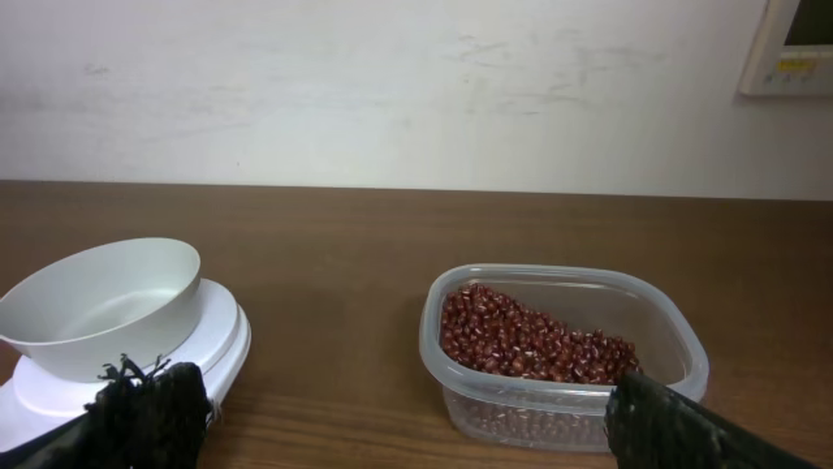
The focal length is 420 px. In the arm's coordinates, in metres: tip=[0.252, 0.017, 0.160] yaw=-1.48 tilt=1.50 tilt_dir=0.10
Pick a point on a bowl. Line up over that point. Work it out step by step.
Bowl: pixel (102, 306)
Going straight down, the gripper lands: below the image
Error right in the image: about -0.250 m
Error up in the image: about 0.191 m
Image right, in the arm's axes = (cos(yaw), sin(yaw)) = (cos(-1.48), sin(-1.48)) = (0.091, -0.996)
Image up, in the arm's axes = (-sin(yaw), cos(yaw)) = (0.996, 0.091)
Move = error right * image right + error up * image up = -0.250 * (0.091, -0.996) + 0.191 * (0.996, 0.091) = (0.167, 0.266) m
New position = tip + move = (0.252, 0.017) + (0.167, 0.266) = (0.419, 0.283) m
Length of the move = sqrt(0.167^2 + 0.266^2) = 0.314 m
Lined up before moving (within 0.02 m)? 0.314 >= 0.02, so no
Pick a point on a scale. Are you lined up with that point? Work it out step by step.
Scale: pixel (44, 399)
Going straight down, the gripper lands: below the image
Error right in the image: about -0.239 m
Error up in the image: about 0.114 m
Image right, in the arm's axes = (cos(yaw), sin(yaw)) = (cos(-1.48), sin(-1.48)) = (0.091, -0.996)
Image up, in the arm's axes = (-sin(yaw), cos(yaw)) = (0.996, 0.091)
Move = error right * image right + error up * image up = -0.239 * (0.091, -0.996) + 0.114 * (0.996, 0.091) = (0.092, 0.248) m
New position = tip + move = (0.252, 0.017) + (0.092, 0.248) = (0.344, 0.265) m
Length of the move = sqrt(0.092^2 + 0.248^2) = 0.265 m
Lined up (within 0.02 m)? 0.265 >= 0.02, so no
